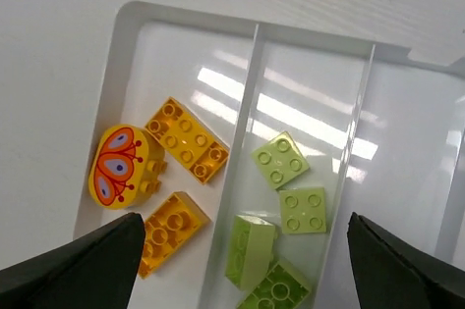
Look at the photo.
Which side of the image has the white tray at pixel 386,126 in it, right or left?
Answer:
right
If this photo were rotated 360 degrees, which side would the white tray at pixel 386,126 be on, right or left?
Answer:
right
